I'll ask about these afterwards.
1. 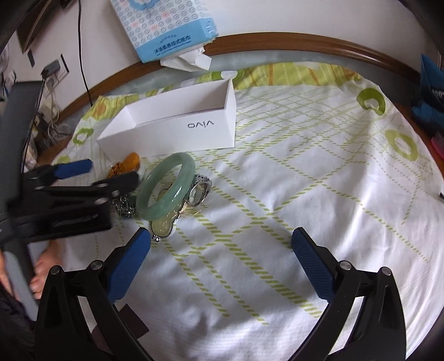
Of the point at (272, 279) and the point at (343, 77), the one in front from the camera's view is the point at (272, 279).
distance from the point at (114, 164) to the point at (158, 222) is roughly 0.139 m
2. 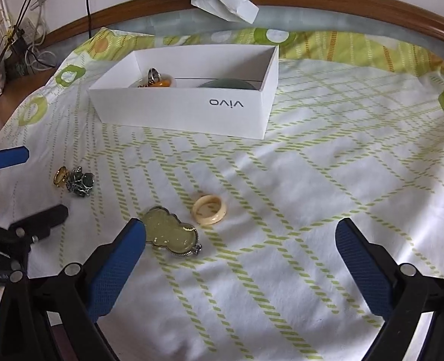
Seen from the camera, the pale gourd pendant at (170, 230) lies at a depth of 0.144 m.
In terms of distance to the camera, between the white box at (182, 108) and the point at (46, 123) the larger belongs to the point at (46, 123).
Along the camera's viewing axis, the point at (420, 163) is 0.139 m out.
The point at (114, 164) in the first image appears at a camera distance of 0.213 m.
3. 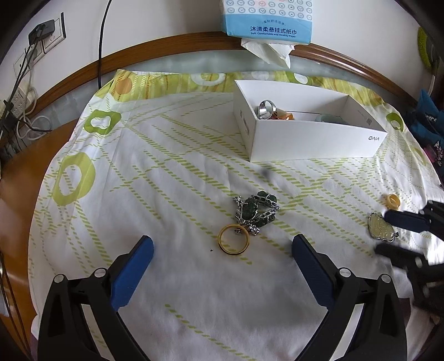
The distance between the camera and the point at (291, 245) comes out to 0.110 m.
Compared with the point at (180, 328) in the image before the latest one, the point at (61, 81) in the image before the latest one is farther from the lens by 0.211 m.
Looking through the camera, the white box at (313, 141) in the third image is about 0.137 m away.
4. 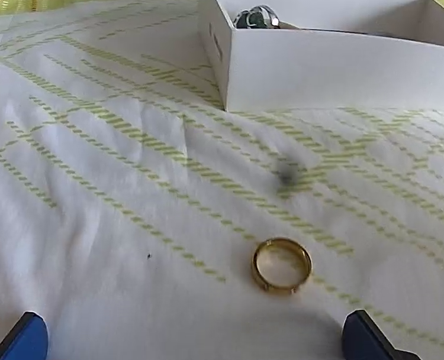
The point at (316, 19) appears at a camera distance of 0.242 m.
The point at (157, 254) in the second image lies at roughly 0.135 m from the camera.
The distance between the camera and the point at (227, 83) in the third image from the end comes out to 0.230 m.
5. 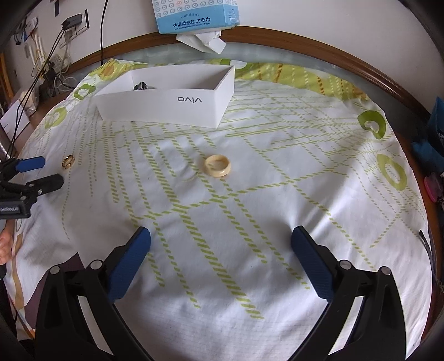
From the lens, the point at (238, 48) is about 0.284 m away.
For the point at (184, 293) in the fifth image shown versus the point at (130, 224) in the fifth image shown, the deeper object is the point at (130, 224) in the fifth image shown.
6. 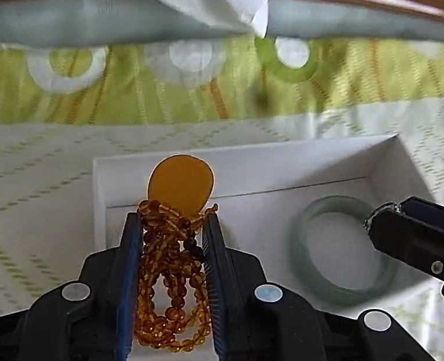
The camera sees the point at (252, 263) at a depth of 0.097 m.
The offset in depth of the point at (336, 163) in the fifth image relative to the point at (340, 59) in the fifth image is -0.060 m.
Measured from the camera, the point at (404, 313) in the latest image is 0.186 m away.
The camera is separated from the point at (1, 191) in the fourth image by 0.139 m.
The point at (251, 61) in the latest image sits 0.285 m from the camera.
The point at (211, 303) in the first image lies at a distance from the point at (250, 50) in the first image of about 0.378 m.
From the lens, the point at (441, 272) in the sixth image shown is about 0.120 m away.
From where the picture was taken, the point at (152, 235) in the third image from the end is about 0.131 m away.
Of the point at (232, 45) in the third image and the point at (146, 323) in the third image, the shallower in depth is the point at (146, 323) in the third image.
